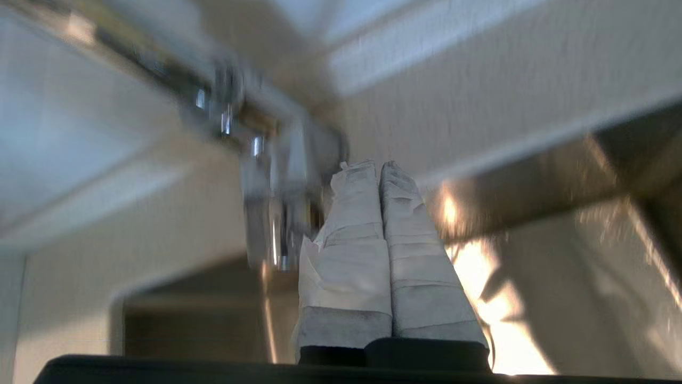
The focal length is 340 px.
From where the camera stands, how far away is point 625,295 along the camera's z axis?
0.33 m

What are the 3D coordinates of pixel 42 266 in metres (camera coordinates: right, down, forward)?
(-0.391, 0.095, 0.442)

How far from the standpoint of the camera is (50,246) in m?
0.44

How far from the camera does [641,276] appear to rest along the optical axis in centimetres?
32.7

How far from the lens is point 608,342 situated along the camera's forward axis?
0.33 meters

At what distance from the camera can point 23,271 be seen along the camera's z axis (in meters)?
0.45

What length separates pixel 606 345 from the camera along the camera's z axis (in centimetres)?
33.2

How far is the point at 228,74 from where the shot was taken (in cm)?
18.2

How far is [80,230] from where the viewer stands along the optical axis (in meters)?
0.43

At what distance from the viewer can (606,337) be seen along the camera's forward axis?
332 millimetres

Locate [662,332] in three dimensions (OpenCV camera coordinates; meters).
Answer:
(0.288, 0.125, 0.307)
